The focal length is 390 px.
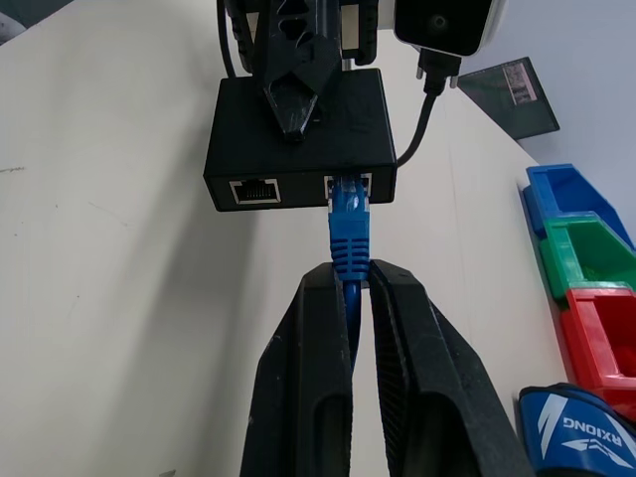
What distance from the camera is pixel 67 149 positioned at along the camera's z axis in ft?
0.653

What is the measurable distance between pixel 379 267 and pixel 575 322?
0.478 m

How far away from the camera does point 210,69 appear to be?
29.5 centimetres

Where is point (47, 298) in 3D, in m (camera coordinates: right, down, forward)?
(-0.112, 0.026, 0.164)

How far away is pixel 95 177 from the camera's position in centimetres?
20.2

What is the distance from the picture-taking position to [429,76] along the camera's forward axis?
0.189 m

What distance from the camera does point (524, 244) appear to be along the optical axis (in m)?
0.534

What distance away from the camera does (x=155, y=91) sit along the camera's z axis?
9.94 inches

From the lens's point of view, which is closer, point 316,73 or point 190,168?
point 316,73

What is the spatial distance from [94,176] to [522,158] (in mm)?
750

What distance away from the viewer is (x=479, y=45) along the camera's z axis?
6.50 inches

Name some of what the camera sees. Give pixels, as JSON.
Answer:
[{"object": "blue Ethernet cable", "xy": [350, 224]}]

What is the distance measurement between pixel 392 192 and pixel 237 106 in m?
0.055

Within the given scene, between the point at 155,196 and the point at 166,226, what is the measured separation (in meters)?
0.019

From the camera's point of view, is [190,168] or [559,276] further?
[559,276]

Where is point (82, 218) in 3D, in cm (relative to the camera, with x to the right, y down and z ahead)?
(-11.1, -1.0, 18.9)

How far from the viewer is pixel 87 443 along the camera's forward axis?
15.2 centimetres

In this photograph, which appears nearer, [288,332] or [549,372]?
[288,332]
